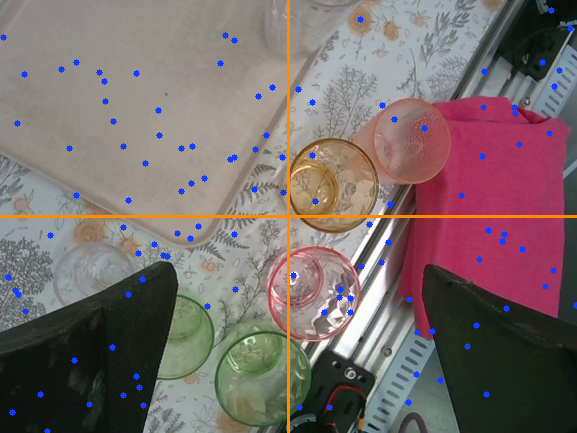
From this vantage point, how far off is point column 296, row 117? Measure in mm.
437

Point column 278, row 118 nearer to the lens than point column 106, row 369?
no

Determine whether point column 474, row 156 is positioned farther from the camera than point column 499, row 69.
no

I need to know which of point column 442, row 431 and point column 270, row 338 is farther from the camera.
point column 442, row 431

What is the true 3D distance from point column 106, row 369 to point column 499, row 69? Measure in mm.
541

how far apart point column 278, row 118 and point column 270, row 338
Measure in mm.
230

